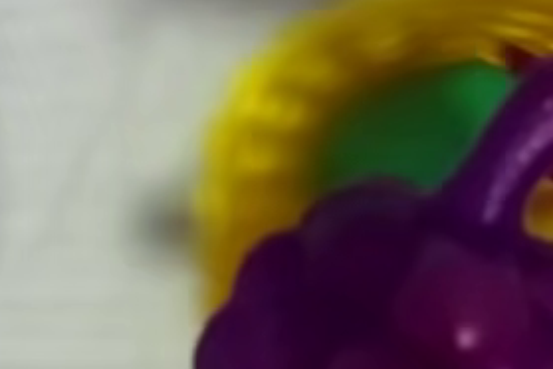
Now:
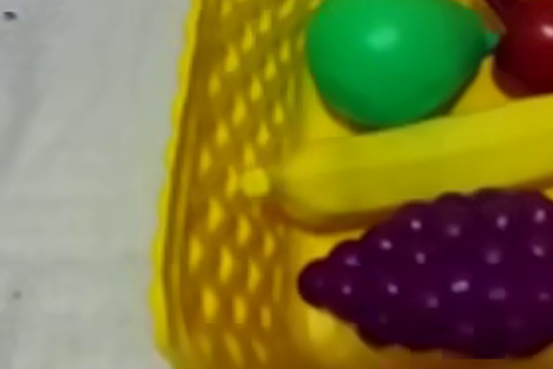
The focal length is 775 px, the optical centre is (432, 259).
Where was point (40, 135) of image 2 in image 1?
[23, 224]
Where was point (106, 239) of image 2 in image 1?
[121, 344]
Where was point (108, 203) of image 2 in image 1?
[115, 305]
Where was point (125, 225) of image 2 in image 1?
[139, 330]
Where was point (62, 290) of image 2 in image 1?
out of view
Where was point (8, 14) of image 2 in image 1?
out of view
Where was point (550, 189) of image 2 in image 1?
out of view
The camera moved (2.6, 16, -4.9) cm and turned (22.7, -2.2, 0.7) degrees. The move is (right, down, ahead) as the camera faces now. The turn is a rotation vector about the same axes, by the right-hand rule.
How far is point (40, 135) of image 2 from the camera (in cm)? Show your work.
Same point in image 1: (23, 224)
Lens distortion: too large to triangulate
Estimated depth ≈ 32.8 cm
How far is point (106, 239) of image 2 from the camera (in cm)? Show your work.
Same point in image 1: (121, 344)
Lens distortion: too large to triangulate
Estimated depth ≈ 31.7 cm
